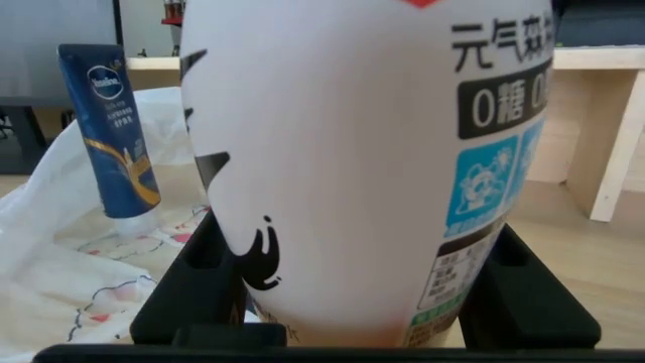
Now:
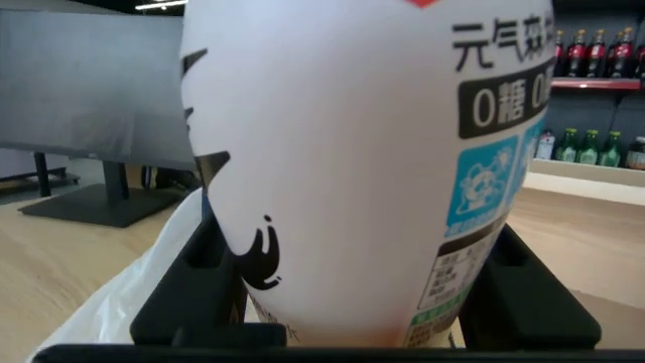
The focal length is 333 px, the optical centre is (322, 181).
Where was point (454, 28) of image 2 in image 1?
moved
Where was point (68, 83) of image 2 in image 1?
out of view
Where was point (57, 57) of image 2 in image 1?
out of view
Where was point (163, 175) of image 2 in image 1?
hidden
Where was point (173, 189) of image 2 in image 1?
hidden
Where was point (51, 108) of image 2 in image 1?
out of view
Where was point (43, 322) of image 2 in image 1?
out of view
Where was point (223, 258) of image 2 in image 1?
on the gripper
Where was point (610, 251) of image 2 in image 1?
hidden
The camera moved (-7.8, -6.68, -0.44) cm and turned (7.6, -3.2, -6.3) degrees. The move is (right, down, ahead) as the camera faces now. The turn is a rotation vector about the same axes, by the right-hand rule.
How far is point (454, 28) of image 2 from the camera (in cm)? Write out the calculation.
Match in image 1: it moved, so can't triangulate
Depth by eye ≈ 4.8 cm
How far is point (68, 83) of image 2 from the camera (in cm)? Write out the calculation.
Match in image 1: out of view, so can't triangulate
Depth by eye ≈ 62.7 cm
